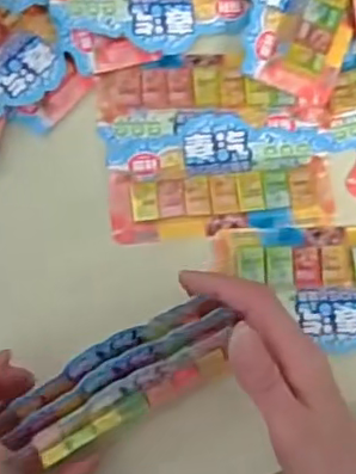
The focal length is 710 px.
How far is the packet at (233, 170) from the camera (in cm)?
46.6
